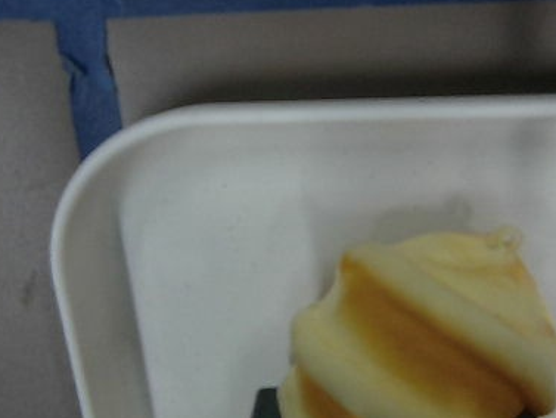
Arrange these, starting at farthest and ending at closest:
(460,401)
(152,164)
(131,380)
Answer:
(131,380) > (152,164) > (460,401)

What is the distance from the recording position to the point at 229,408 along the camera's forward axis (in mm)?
163

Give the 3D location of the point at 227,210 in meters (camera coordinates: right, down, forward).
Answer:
(-0.010, 0.000, 0.142)

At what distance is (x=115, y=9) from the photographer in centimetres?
13.1

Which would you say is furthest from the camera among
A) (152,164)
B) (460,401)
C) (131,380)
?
(131,380)

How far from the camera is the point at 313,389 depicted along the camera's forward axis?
124mm

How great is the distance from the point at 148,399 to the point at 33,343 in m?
0.029

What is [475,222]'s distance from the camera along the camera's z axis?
0.138 m

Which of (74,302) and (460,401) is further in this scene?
(74,302)

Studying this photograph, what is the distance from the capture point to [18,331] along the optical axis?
16.3 cm

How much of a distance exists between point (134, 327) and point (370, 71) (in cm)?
7.6

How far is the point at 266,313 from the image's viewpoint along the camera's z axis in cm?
15.1

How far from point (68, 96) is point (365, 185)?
0.202 ft

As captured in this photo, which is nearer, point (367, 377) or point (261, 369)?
point (367, 377)

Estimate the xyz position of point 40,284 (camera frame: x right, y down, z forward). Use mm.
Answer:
(-52, 17, 157)

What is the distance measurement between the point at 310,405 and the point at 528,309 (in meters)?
0.046

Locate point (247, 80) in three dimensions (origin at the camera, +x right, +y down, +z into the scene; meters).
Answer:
(-0.006, -0.025, 0.134)

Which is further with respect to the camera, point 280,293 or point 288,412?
point 280,293

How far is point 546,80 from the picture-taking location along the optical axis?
0.418ft

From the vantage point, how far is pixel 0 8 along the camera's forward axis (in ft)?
0.436

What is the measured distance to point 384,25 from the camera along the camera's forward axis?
126mm

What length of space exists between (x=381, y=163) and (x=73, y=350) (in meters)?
0.074

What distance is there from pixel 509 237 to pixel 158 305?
0.250 feet
